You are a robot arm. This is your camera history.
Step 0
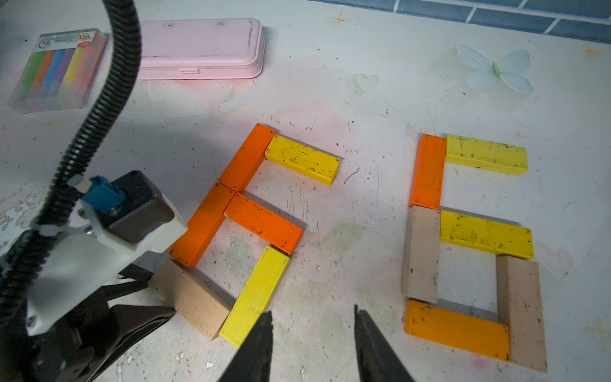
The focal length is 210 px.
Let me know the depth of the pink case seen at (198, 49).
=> 31.2 cm.
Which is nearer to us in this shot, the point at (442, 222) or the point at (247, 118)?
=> The point at (442, 222).
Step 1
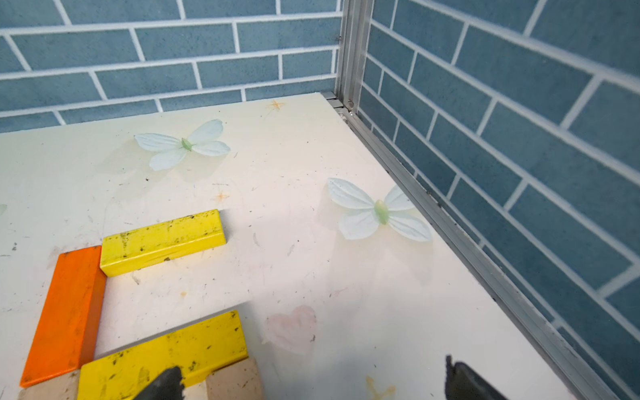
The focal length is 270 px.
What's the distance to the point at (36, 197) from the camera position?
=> 25.4 cm.
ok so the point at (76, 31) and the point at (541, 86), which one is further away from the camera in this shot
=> The point at (76, 31).
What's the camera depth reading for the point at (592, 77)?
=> 20.1 cm.
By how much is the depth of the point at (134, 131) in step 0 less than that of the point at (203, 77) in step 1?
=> 9.2 cm.
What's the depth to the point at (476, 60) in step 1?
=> 27.7 cm.
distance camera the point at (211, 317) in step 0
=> 21.5 cm.
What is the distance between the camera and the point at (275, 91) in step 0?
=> 32.4 cm.
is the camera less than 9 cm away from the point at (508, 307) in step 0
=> No.
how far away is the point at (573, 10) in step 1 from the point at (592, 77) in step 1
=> 4.5 cm.
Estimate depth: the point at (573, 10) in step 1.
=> 20.5 cm.
